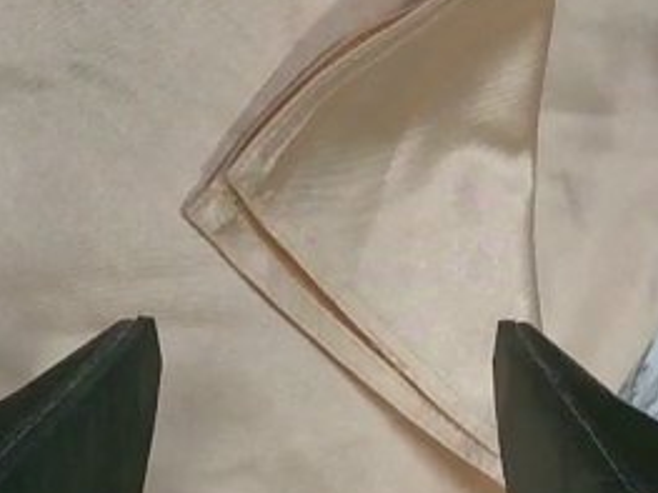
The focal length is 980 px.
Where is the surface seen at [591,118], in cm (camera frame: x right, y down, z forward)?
(7.9, -3.9, 29.1)

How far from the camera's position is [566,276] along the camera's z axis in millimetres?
295

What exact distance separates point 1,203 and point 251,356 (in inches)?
2.87

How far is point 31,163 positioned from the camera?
21.8 cm

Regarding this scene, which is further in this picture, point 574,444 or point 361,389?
point 361,389

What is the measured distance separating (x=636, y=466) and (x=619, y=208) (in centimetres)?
22.4

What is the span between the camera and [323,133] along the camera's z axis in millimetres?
251

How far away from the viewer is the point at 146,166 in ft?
0.76

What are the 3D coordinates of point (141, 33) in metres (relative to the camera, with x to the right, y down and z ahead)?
(-0.043, -0.049, 0.225)

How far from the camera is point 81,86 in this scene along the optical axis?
22.1 centimetres

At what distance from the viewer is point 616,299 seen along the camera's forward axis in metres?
0.30

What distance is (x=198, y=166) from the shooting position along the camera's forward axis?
0.777 feet

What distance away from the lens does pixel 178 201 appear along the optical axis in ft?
0.77

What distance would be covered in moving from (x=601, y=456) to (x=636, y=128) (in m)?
0.23

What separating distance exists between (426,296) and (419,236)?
1.7cm

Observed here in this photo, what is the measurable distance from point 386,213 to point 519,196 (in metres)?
0.04

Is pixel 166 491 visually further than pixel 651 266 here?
No

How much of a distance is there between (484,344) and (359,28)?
98 mm

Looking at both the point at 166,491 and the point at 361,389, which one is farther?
the point at 361,389

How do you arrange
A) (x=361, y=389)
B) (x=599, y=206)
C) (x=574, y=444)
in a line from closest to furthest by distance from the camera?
(x=574, y=444)
(x=361, y=389)
(x=599, y=206)

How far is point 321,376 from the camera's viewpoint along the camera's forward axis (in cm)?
26.2

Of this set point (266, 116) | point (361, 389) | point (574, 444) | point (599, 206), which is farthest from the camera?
point (599, 206)

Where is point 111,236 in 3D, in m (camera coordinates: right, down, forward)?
(-0.050, -0.002, 0.230)
